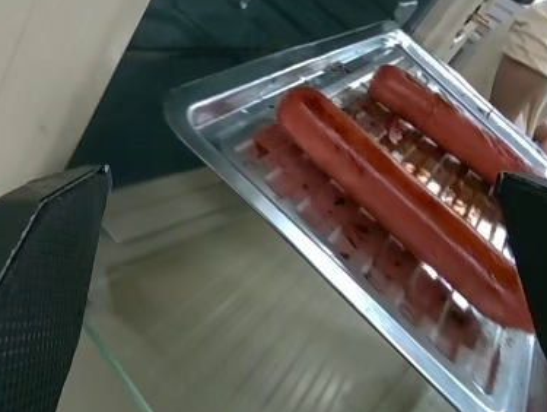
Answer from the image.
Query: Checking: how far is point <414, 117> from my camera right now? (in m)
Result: 0.257m.
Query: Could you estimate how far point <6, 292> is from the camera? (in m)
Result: 0.064m.
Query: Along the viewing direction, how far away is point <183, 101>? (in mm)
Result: 177mm.
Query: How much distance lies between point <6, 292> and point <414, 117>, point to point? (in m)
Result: 0.220m.
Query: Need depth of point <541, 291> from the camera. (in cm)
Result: 9.0cm.
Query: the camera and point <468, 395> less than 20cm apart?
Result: Yep.
